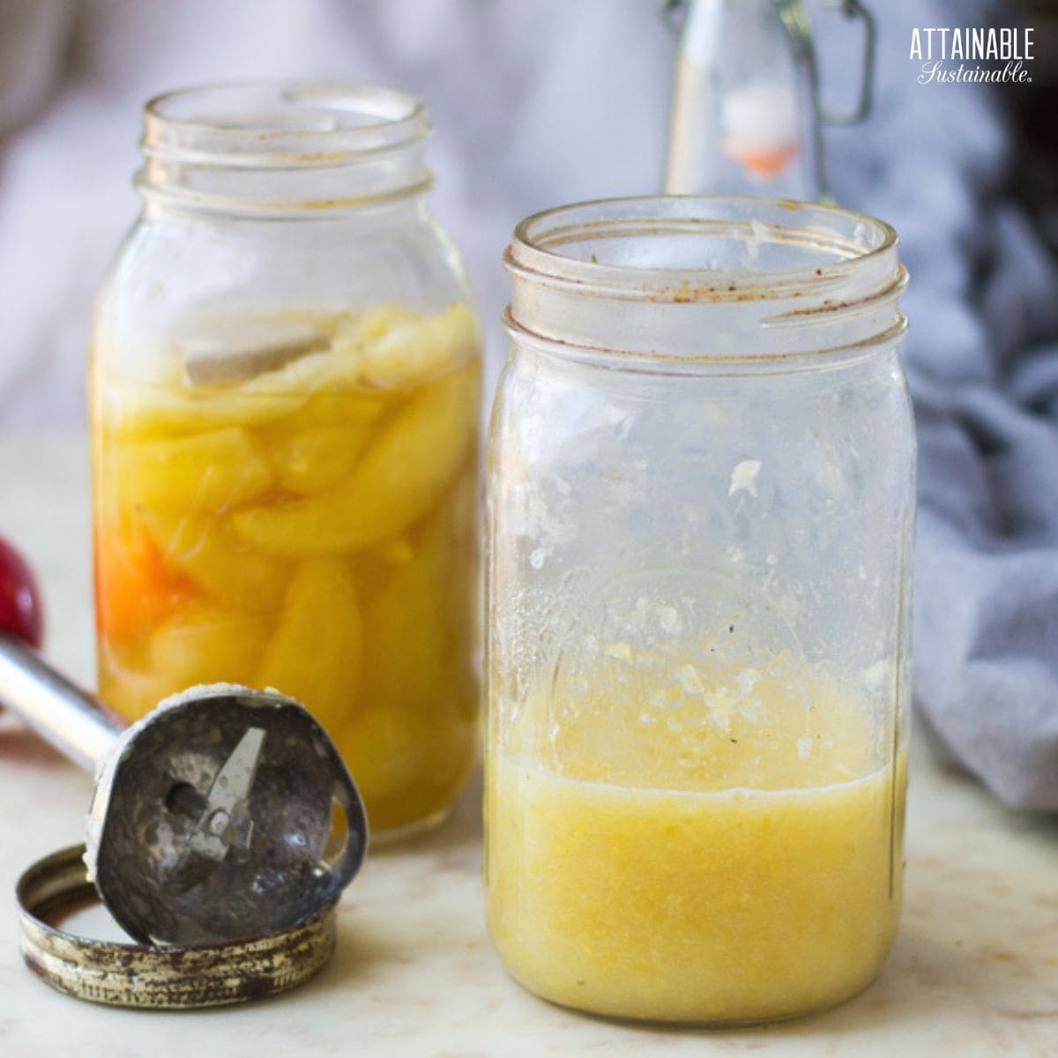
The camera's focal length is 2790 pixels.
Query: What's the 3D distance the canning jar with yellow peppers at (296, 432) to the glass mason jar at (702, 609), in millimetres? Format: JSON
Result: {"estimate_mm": 130}
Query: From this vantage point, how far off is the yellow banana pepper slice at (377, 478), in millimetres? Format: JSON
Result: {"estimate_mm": 693}
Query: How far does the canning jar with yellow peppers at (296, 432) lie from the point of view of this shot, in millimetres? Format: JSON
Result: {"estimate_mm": 685}
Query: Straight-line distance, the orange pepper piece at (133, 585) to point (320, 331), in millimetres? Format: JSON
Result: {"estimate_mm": 82}
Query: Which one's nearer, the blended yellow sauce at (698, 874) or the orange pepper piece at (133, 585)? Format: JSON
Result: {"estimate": "blended yellow sauce"}
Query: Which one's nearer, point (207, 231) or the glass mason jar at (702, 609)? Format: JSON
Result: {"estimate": "glass mason jar at (702, 609)"}
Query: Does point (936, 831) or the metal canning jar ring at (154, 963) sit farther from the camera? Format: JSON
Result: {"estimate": "point (936, 831)"}
